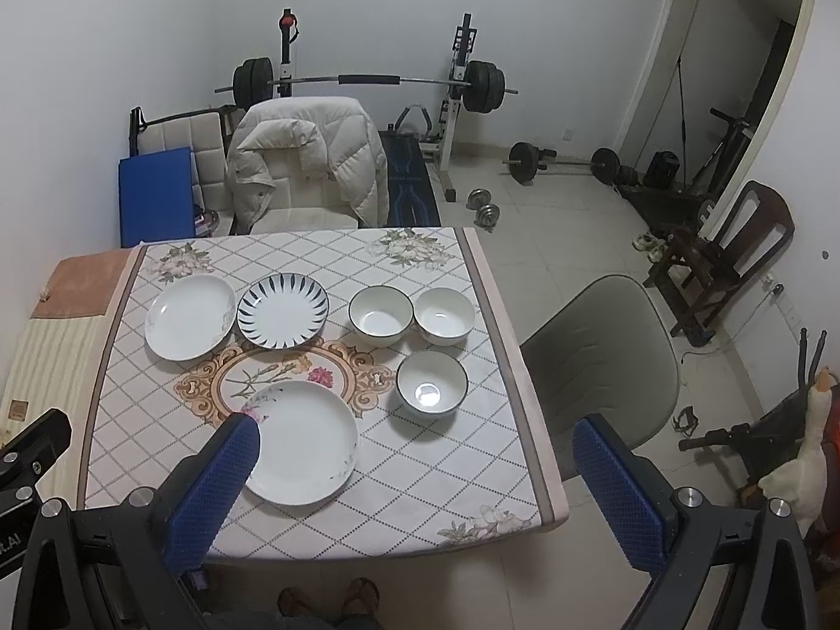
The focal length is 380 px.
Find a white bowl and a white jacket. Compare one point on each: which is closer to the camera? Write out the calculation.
White bowl: pixel (443, 313), depth ~ 77.5 cm
White jacket: pixel (335, 140), depth ~ 121.1 cm
Depths: 77.5 < 121.1
Closer: white bowl
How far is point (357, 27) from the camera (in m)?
1.74
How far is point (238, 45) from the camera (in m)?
1.65
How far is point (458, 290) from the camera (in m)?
0.82
